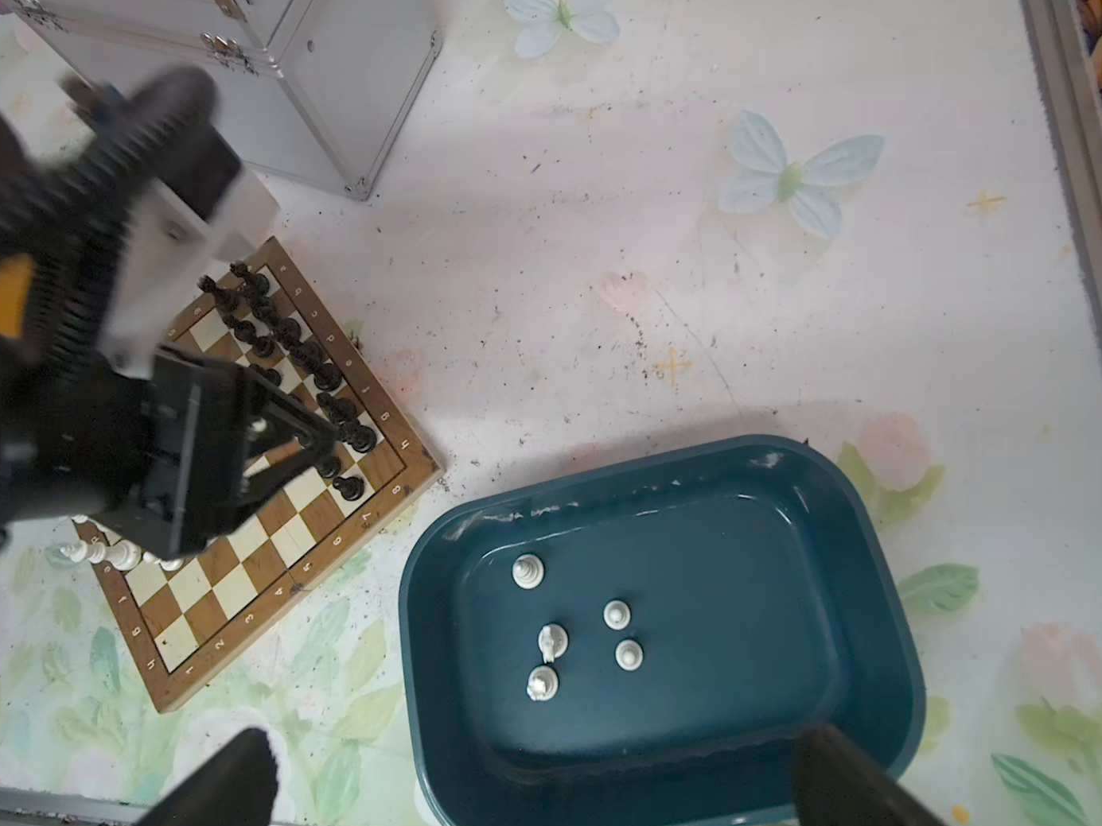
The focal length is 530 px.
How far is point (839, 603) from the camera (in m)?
0.301
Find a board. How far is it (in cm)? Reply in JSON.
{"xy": [191, 614], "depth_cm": 36.6}
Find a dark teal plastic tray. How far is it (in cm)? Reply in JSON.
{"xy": [726, 535], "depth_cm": 32.9}
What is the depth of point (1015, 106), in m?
0.370
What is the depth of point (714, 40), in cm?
42.4
